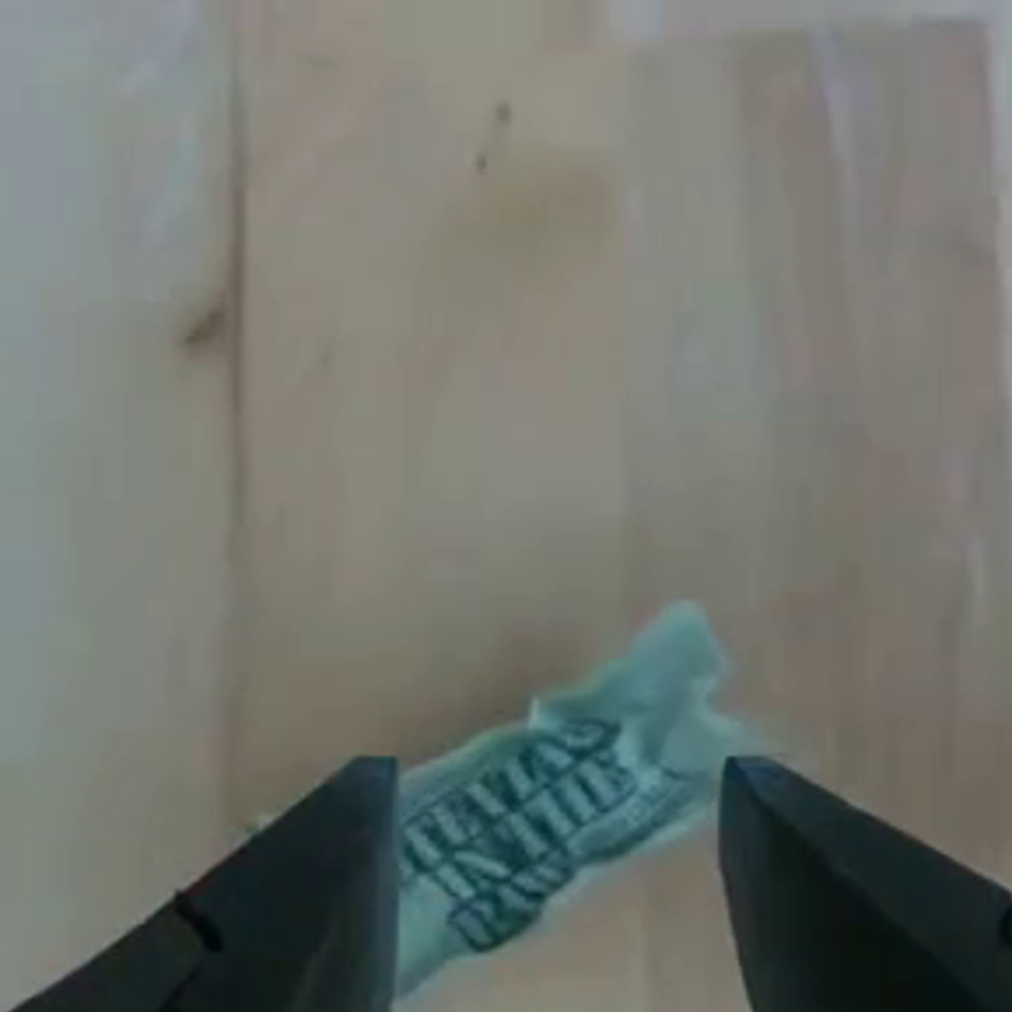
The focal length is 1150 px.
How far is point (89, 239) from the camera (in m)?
0.138
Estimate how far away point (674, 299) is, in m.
0.131
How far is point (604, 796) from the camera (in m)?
0.122
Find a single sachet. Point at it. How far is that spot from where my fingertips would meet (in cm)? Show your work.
Where the fingertips would meet: pixel (584, 821), depth ≈ 10.9 cm
Single sachet: pixel (555, 814), depth ≈ 12.2 cm
Forward = object depth - fingertip depth = 12.2 - 10.9 = 1.3 cm
Right of the fingertips ≈ -0.2 cm
Down from the fingertips ≈ 0.1 cm
Straight-line distance = √(forward² + right² + down²) = √(1.3² + (-0.2)² + 0.1²) = 1.3 cm
